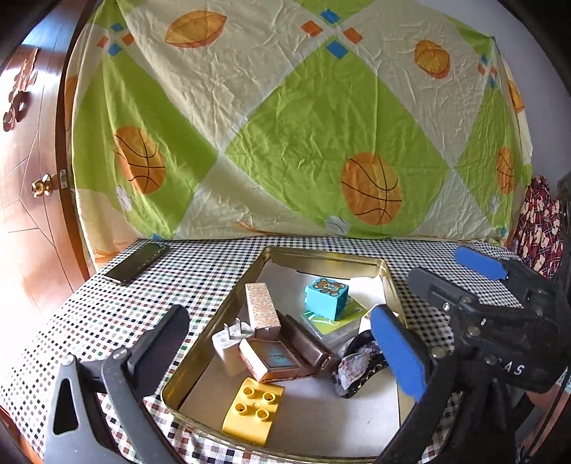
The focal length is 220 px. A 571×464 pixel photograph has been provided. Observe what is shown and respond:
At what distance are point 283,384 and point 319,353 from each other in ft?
0.161

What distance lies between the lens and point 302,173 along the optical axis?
0.417 metres

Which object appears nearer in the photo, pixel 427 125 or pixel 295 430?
pixel 295 430

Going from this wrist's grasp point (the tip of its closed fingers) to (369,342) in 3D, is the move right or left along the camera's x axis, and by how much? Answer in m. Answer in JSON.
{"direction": "right", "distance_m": 0.089}

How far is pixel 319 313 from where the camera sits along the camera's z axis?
0.768ft

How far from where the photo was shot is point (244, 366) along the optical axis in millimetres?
187

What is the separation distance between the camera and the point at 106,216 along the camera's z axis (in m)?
0.448

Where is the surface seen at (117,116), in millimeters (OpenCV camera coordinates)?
(-362, -286, 325)

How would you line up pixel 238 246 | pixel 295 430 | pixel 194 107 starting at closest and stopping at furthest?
pixel 295 430
pixel 194 107
pixel 238 246

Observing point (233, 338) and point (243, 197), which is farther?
point (243, 197)

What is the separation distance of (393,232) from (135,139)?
2.092 feet

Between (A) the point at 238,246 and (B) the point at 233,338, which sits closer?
(B) the point at 233,338

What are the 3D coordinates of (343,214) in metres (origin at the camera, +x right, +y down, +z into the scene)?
(0.139, -0.063, 0.455)

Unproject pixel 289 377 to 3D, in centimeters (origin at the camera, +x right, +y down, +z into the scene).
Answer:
(0.8, 11.2, 15.8)

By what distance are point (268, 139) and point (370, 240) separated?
0.334 m

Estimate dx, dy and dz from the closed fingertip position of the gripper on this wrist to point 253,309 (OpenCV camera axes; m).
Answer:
(-0.027, 0.034, 0.089)

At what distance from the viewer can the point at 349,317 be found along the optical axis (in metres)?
0.230

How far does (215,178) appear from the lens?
433 millimetres

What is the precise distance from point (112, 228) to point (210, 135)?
369 millimetres

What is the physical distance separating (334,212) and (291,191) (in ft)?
0.334

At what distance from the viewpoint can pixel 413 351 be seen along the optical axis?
0.066m

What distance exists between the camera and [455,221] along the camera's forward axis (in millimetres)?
457

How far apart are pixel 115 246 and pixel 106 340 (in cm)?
37.9

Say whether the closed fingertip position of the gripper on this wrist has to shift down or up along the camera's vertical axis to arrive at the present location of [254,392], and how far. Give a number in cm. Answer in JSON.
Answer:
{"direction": "down", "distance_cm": 7.3}

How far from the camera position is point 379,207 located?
17.38 inches

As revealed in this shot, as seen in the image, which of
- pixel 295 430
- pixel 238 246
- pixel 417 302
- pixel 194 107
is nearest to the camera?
pixel 295 430

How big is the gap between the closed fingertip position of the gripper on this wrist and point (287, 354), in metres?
0.079
